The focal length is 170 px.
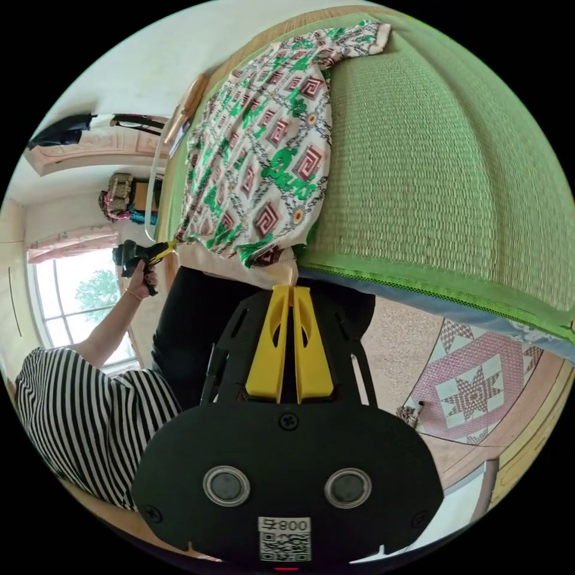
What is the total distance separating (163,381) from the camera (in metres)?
0.306

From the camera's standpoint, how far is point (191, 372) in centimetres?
31.8

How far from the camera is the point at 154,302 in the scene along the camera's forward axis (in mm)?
2856

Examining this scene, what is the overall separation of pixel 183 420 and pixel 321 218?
19.8 cm

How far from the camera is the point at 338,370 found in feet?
0.218

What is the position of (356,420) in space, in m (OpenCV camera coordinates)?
(0.022, 0.042, 0.043)

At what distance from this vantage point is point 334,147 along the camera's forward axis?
5.98 inches

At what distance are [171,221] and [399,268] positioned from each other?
34.49 inches

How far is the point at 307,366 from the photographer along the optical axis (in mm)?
69

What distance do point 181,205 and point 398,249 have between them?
683 millimetres

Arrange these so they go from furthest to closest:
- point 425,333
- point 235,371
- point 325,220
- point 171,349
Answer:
1. point 425,333
2. point 171,349
3. point 325,220
4. point 235,371

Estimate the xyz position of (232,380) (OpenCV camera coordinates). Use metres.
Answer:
(-0.023, 0.036, 0.061)

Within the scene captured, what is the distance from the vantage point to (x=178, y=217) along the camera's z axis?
1.735 ft

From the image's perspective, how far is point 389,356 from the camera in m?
0.694

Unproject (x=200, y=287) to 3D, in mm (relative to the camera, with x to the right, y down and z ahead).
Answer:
(-202, -13, 350)

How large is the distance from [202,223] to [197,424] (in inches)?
17.15

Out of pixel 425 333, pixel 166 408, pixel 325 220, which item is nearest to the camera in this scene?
pixel 325 220

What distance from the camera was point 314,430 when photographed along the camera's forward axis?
4.2 centimetres

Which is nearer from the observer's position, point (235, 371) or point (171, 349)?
point (235, 371)

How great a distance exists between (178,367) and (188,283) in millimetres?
204

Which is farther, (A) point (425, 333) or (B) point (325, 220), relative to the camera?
(A) point (425, 333)

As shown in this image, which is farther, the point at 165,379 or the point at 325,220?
the point at 165,379

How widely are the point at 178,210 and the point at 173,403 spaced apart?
2.167 feet
